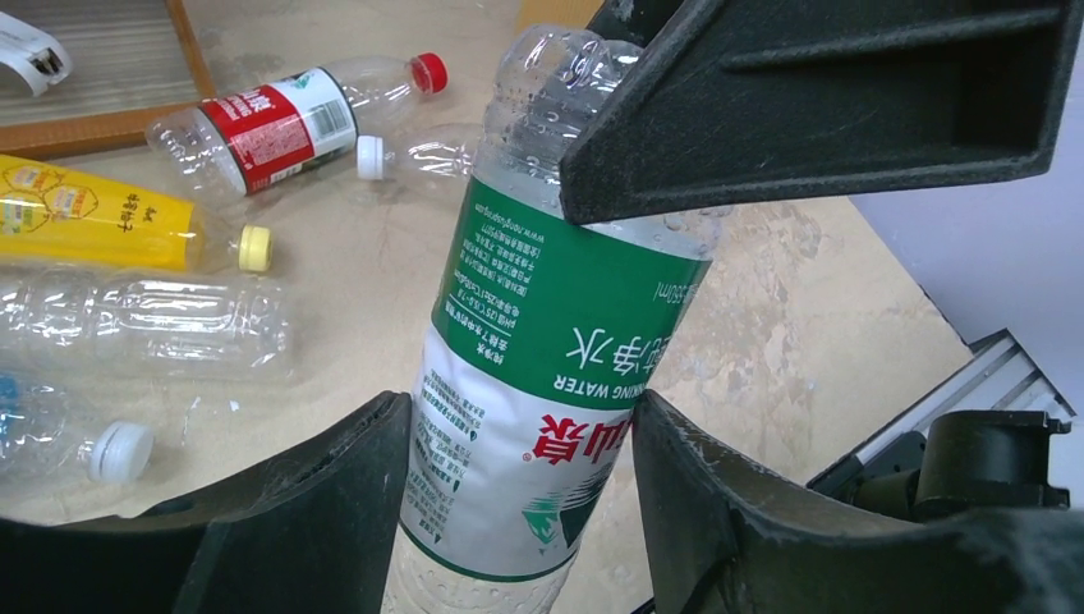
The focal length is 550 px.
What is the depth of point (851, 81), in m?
0.095
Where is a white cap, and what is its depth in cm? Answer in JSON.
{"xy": [125, 441], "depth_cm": 28.3}
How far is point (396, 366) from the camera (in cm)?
38.4
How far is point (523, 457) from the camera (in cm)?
12.2
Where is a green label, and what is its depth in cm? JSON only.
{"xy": [563, 301], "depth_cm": 11.0}
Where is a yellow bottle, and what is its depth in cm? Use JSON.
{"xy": [81, 218], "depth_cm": 31.4}
